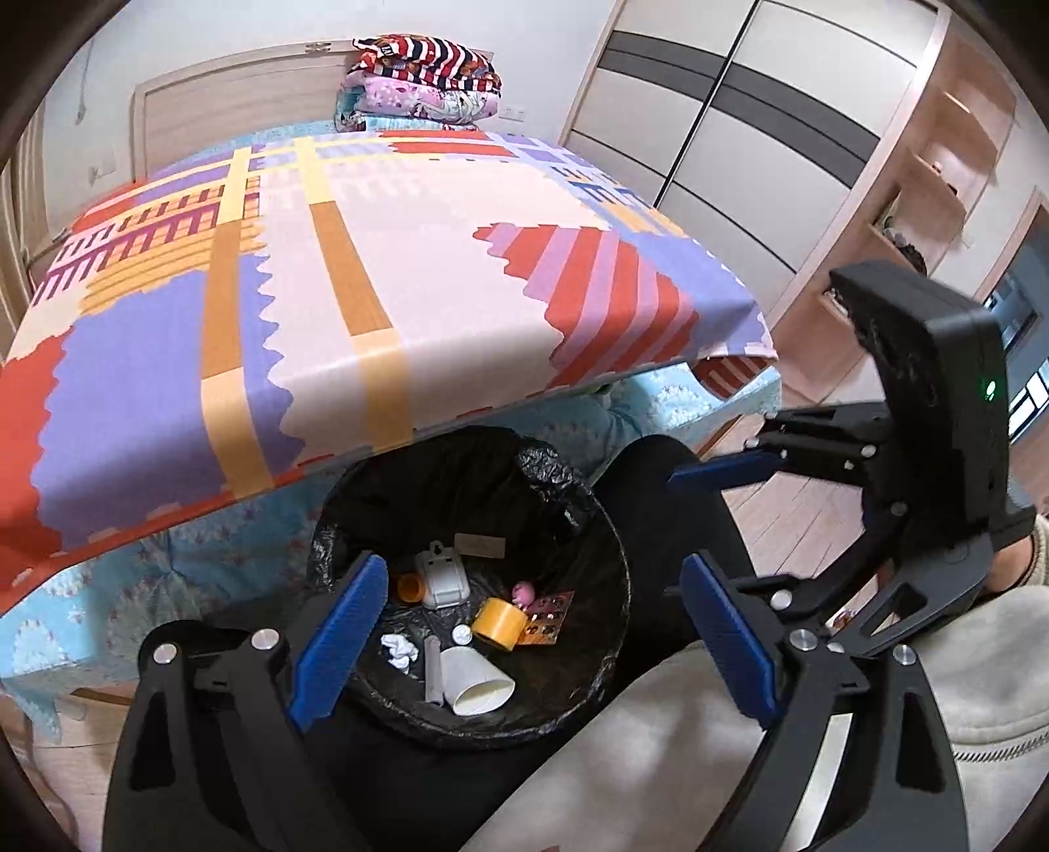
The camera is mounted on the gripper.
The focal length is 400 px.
Input: Tell me the distance between the camera and the black bag near column 591, row 512. Report lengths in centimetres.
Output: 32.7
Input: Between the white paper cup near column 476, row 682 and the yellow tape roll near column 500, row 621, which is at greater depth?
Output: yellow tape roll
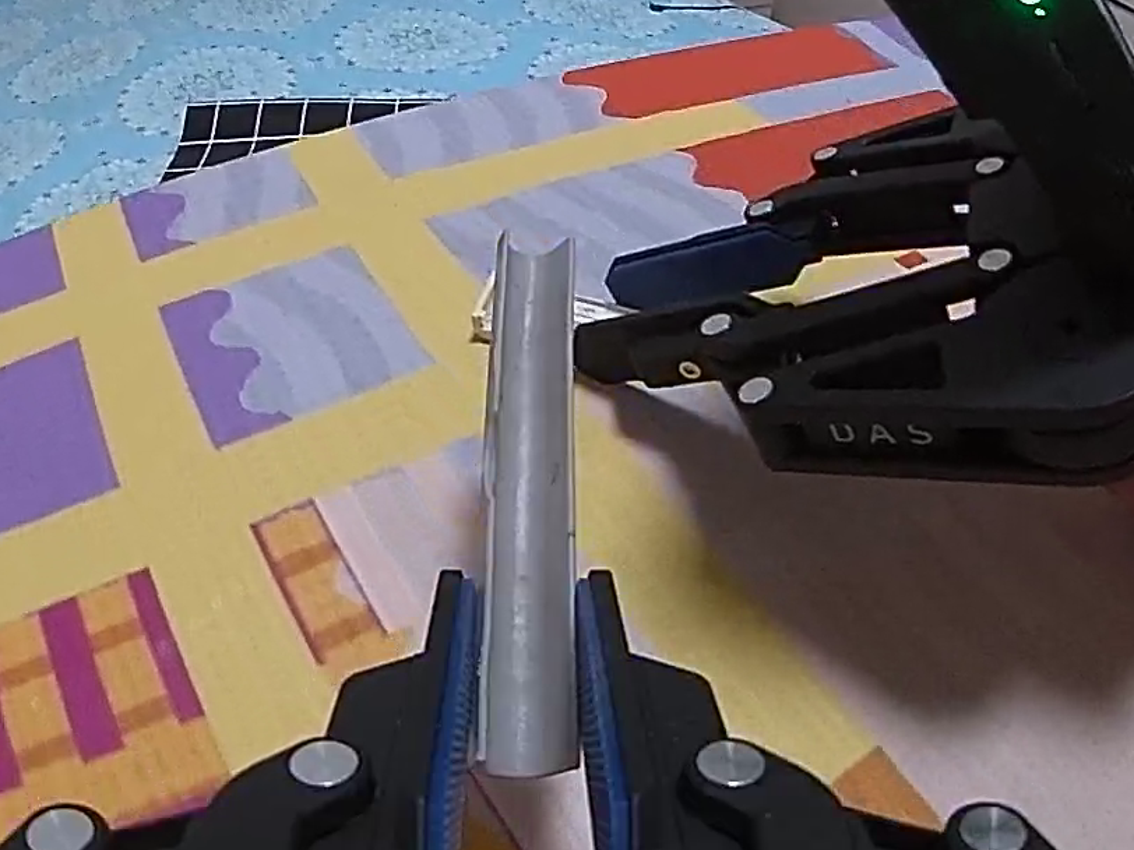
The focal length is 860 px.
Input: Tell me the distance between the camera and the blue patterned sheet near column 52, row 91. Report lengths in centimetres.
Output: 96.4
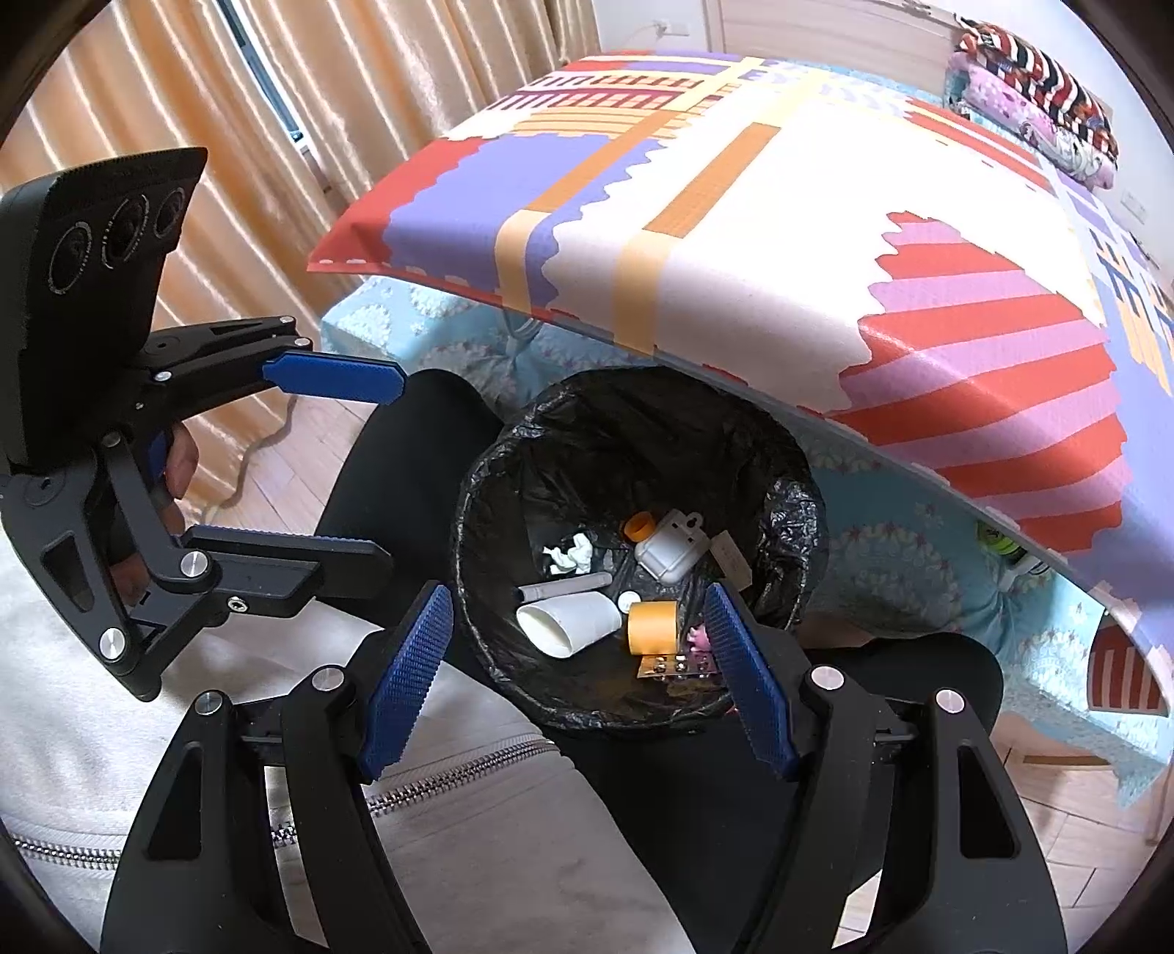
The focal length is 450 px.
Input: Tell me the distance between the camera and the black bag near column 793, row 507. Report lengths in centimetres.
Output: 24.4
